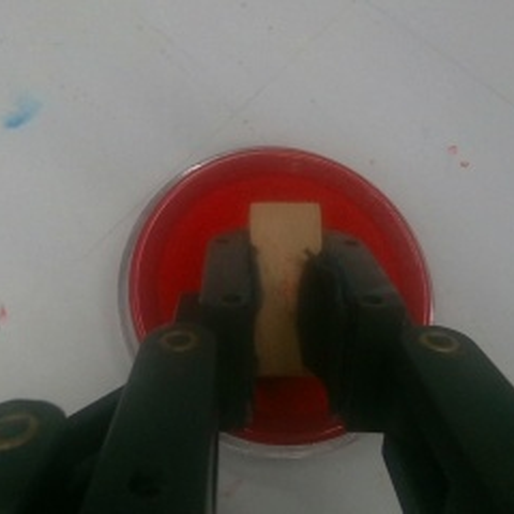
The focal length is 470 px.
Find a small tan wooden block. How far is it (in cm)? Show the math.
Position in the image: (285, 223)
Edge pixels: (285, 204), (285, 375)
Size in pixels = 375 − 204 = 171 px
Actual size ≈ 3.4 cm
Distance = focal length × actual size ÷ size in pixels = 470 × 3.4 ÷ 171 = 9.3 cm
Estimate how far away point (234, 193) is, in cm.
12.2
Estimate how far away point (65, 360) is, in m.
0.119
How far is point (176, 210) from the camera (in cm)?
11.9
